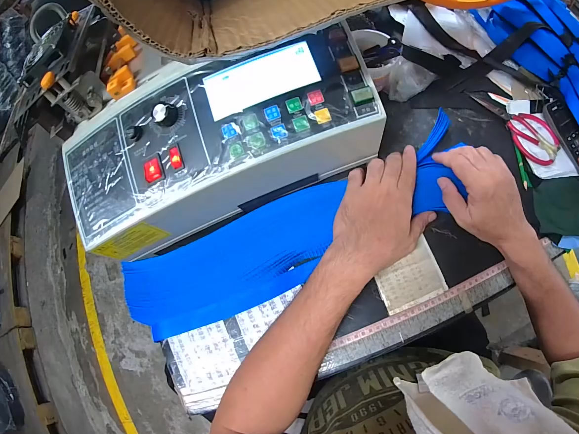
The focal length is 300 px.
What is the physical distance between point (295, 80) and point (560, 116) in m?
0.46

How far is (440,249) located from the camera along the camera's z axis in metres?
0.37

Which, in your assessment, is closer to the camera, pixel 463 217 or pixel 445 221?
pixel 463 217

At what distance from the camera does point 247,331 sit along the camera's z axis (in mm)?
385

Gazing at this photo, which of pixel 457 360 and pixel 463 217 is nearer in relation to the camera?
pixel 457 360

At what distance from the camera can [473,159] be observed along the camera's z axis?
325 millimetres

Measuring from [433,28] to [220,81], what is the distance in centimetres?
42.9

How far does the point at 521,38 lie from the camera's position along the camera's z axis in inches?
14.52

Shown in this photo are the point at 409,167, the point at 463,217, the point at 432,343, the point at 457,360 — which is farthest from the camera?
the point at 432,343

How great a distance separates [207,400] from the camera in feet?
1.20

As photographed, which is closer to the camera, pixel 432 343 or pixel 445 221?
pixel 445 221

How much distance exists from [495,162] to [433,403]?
30.1cm

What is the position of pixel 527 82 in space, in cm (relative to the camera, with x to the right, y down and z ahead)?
(40.3, -25.3, 37.3)

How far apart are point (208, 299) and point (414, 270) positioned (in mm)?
274

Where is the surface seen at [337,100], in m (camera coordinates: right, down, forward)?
(0.046, -0.124, 0.300)

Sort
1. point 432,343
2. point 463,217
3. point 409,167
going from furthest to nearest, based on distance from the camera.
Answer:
point 432,343
point 409,167
point 463,217

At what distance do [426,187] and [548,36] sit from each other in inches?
16.43

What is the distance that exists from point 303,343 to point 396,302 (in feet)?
0.45

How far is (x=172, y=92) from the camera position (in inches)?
12.09

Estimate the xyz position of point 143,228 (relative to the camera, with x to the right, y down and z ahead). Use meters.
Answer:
(-0.181, 0.012, 0.340)

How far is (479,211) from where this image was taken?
0.32 metres

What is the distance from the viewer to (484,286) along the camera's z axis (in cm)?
33.9

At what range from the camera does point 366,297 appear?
37.2cm
